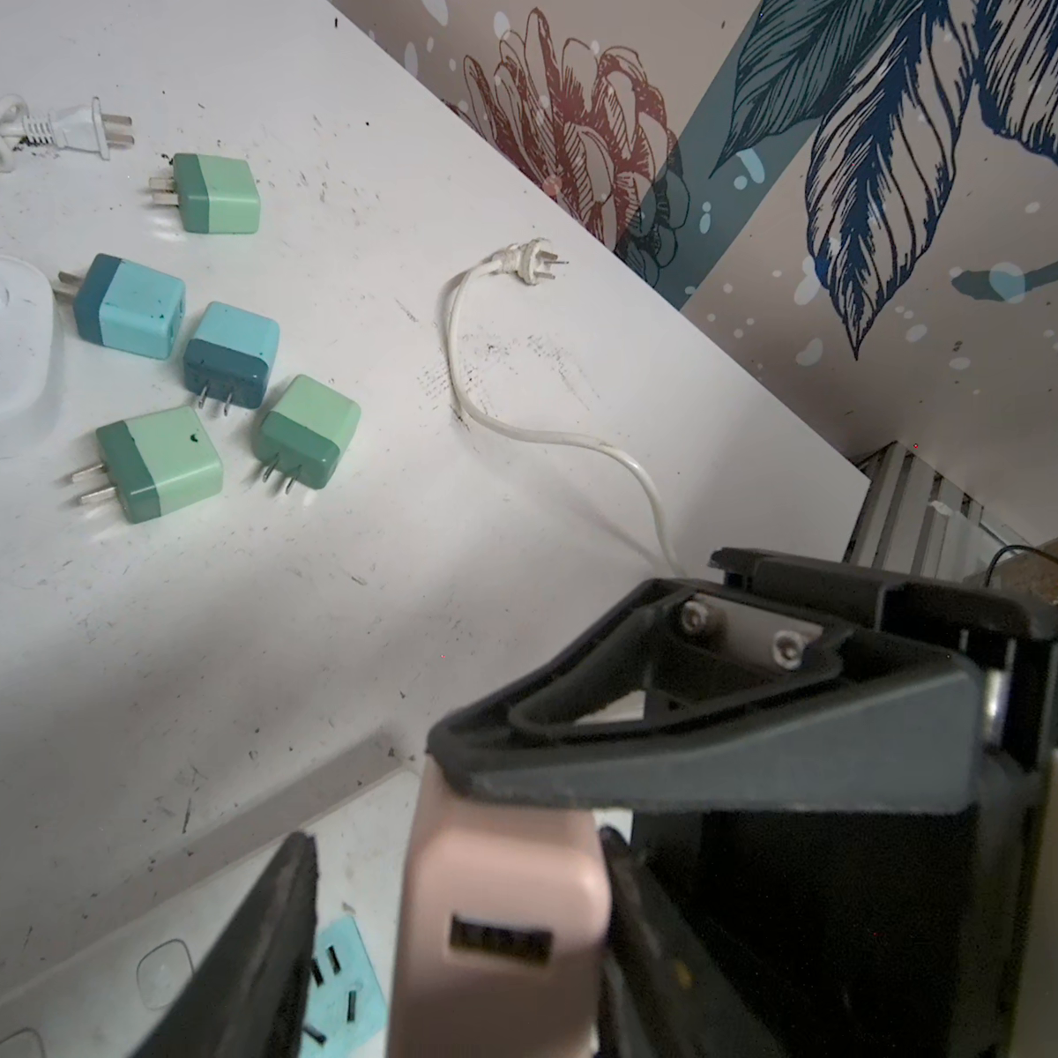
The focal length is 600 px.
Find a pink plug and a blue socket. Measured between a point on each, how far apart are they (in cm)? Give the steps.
Pink plug: pixel (498, 914), depth ≈ 7.1 cm
Blue socket: pixel (339, 980), depth ≈ 20.4 cm
Gap across the image ≈ 11.4 cm
Depth gap = 20.4 - 7.1 = 13.3 cm
Straight-line distance = √(gap across the image² + depth gap²) = √(11.4² + 13.3²) = 17.5 cm
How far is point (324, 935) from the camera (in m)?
0.208
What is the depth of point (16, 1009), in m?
0.177
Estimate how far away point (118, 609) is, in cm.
26.5
